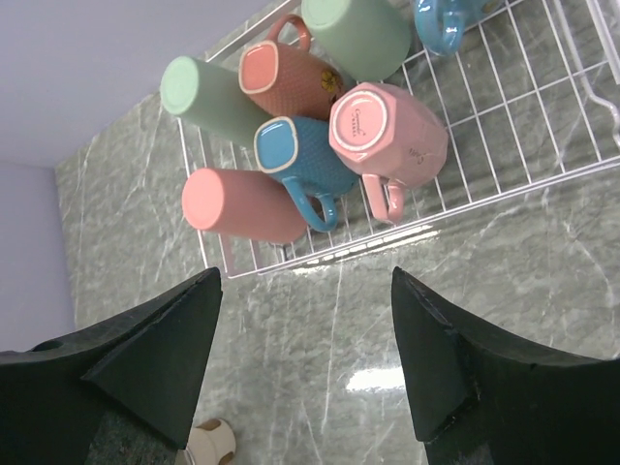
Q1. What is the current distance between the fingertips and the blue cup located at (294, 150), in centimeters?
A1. 21.1 centimeters

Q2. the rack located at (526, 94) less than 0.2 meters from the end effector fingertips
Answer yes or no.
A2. no

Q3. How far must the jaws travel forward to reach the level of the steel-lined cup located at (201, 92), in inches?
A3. 10.4 inches

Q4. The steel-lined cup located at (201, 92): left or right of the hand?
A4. left

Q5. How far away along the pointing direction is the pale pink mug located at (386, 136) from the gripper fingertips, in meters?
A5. 0.157 meters

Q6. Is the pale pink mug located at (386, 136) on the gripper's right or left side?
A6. right

